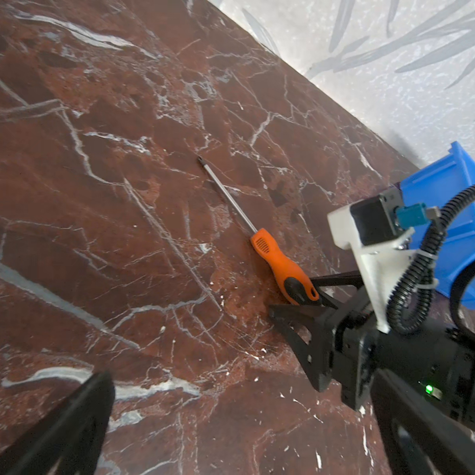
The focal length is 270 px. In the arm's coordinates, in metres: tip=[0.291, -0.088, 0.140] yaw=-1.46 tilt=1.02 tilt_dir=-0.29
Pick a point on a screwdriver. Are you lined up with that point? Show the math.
Screwdriver: pixel (297, 289)
Spot straight below the gripper: (141, 379)
Gap right in the image ≈ 0.138 m
Gap up in the image ≈ 0.075 m
Image right, in the arm's axes = (cos(yaw), sin(yaw)) = (cos(-1.46), sin(-1.46)) = (0.111, -0.994)
Image up, in the arm's axes = (-sin(yaw), cos(yaw)) = (0.994, 0.111)
Move = gap right · image right + gap up · image up = 0.138 · (0.111, -0.994) + 0.075 · (0.994, 0.111) = (0.090, -0.129) m
Target = tip + move = (0.291, -0.088) + (0.090, -0.129) = (0.381, -0.217) m
Length of the move = √(0.090² + (-0.129)²) = 0.157 m
Lined up (within 0.02 m)? 0.157 ≥ 0.02, so no
